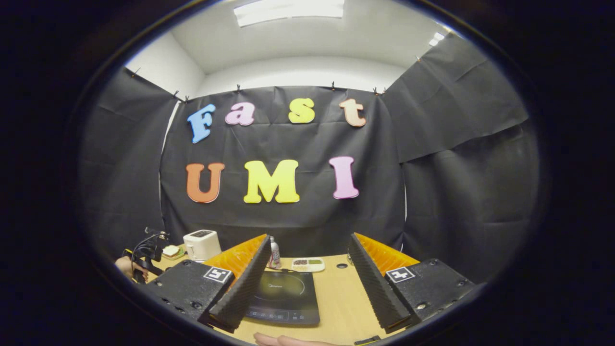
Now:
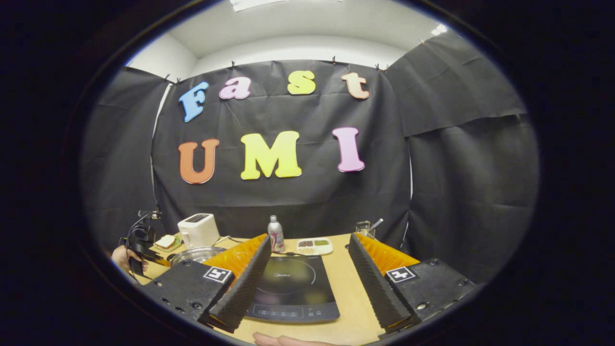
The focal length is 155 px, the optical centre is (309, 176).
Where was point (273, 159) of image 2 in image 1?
[274, 185]
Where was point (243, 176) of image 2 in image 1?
[246, 199]
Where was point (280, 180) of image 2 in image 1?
[279, 205]
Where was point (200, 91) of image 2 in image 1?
[207, 113]
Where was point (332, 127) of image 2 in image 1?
[329, 156]
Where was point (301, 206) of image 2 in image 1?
[298, 229]
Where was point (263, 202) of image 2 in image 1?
[263, 224]
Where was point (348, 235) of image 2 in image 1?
[340, 255]
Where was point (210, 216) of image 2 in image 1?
[214, 233]
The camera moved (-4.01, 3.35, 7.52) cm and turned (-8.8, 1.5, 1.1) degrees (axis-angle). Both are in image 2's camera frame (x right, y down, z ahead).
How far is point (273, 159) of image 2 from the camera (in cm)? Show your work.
Same point in image 1: (274, 185)
Lens distortion: small
Corrected for the turn = (274, 185) rotated by (8.8, -1.5, -1.1) degrees = (270, 162)
Disparity in x = 270 - 273 = -3 px, too small to triangulate
Depth by eye ≈ 90.0 cm
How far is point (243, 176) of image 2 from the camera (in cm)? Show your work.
Same point in image 1: (246, 199)
Lens distortion: small
Corrected for the turn = (246, 199) rotated by (8.8, -1.5, -1.1) degrees = (242, 176)
Disparity in x = 242 - 243 = -1 px, too small to triangulate
Depth by eye ≈ 87.5 cm
